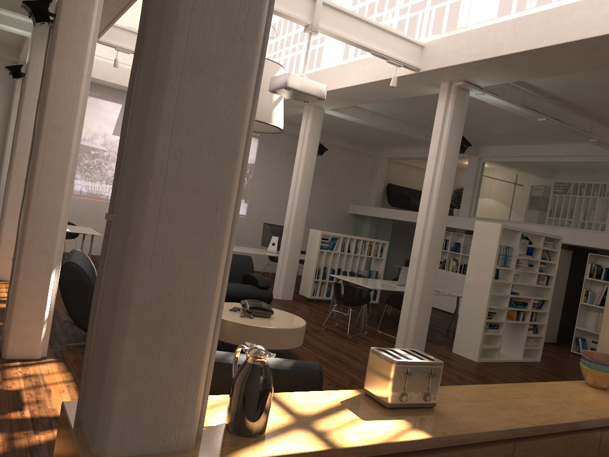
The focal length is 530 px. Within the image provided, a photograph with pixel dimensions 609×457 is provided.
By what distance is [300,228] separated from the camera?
44.5ft

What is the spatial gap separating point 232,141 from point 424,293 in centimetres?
788

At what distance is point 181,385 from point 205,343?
0.63 feet

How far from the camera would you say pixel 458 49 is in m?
8.36

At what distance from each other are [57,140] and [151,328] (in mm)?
4856

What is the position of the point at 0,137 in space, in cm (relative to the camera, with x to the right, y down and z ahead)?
(-824, -247, 1428)

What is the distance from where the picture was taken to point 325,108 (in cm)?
1334

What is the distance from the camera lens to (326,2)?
7.93m

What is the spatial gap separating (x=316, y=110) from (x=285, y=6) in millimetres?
5820

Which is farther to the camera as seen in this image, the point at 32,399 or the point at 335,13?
the point at 335,13

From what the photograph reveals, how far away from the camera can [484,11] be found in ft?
31.0

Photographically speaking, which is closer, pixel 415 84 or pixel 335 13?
pixel 335 13

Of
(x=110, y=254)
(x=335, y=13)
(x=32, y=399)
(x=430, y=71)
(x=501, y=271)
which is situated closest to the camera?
(x=110, y=254)

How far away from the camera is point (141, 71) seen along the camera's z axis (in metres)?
2.16

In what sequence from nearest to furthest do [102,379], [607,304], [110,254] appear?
[102,379]
[110,254]
[607,304]

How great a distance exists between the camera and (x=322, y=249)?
1390cm

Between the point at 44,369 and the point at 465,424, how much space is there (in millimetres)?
4866

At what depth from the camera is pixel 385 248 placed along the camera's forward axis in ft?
49.3

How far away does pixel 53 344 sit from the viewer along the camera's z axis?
689 centimetres

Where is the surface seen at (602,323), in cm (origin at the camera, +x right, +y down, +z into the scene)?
(701, 223, 1240)

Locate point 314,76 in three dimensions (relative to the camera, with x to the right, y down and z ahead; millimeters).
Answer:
(237, -3454, 11987)

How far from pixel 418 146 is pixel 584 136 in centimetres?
752

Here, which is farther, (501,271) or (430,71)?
(501,271)
